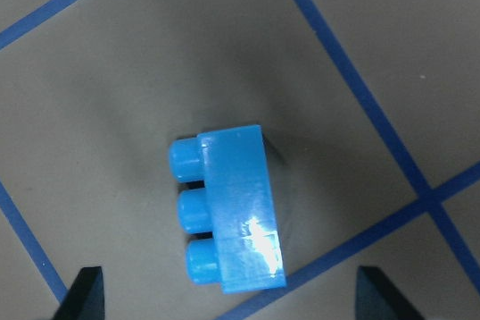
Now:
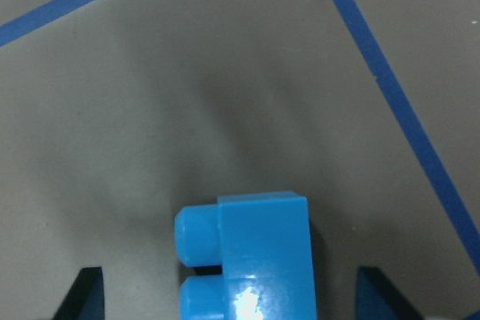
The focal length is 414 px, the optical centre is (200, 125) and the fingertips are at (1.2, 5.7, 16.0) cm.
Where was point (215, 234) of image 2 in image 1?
[198, 158]
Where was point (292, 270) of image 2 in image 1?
[254, 178]
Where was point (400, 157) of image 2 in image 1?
[338, 91]
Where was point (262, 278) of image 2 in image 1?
[233, 185]
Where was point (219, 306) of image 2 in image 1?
[204, 208]
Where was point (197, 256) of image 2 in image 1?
[186, 174]
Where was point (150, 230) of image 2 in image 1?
[153, 160]
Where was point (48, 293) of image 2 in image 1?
[83, 211]
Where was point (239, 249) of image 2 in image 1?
[216, 168]
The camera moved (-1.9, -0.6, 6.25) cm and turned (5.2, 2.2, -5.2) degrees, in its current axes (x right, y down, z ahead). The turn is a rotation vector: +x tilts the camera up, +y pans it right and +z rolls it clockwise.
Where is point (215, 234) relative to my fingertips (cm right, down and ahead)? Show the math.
In image 1: (198, 158)
Lens distortion: small
Without the rotation = (198, 158) rotated by (-5.2, -2.2, 5.2) degrees = (177, 195)
Disparity in y = 195 - 234 = -39 px
Pixels from centre = 195 - 125 = 70 px
Depth = (focal length × move down - pixels from centre × move ahead) / disparity = (414 × (-0.6) - 70 × 6.25) / (-39) = (-248.4 - 437.5) / (-39) = -685.9 / (-39) = 17.6 cm
Right of the camera = (x - centre x) × depth / focal length = (215 - 200) × 17.6 / 414 = 0.6 cm
Down from the camera = (y - centre y) × depth / focal length = (234 - 125) × 17.6 / 414 = 4.6 cm
Offset = (right, down, depth) - fingertips = (0.6, 4.6, 17.6) - (1.2, 5.7, 16.0) = (-0.6, -1.1, 1.6) cm
Between the fingers? no
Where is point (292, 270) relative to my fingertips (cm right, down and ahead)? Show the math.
In image 1: (254, 178)
Lens distortion: small
Without the rotation = (254, 178) rotated by (-5.2, -2.2, 5.2) degrees = (232, 220)
Disparity in x = 232 - 292 = -60 px
Pixels from centre = 232 - 200 = 32 px
Depth = (focal length × move right - pixels from centre × move ahead) / disparity = (414 × (-1.9) - 32 × 6.25) / (-60) = (-786.6 - 200) / (-60) = -986.6 / (-60) = 16.4 cm
Right of the camera = (x - centre x) × depth / focal length = (292 - 200) × 16.4 / 414 = 3.6 cm
Down from the camera = (y - centre y) × depth / focal length = (270 - 125) × 16.4 / 414 = 5.7 cm
Offset = (right, down, depth) - fingertips = (3.6, 5.7, 16.4) - (1.2, 5.7, 16.0) = (2.4, 0.0, 0.4) cm
Between the fingers? maybe
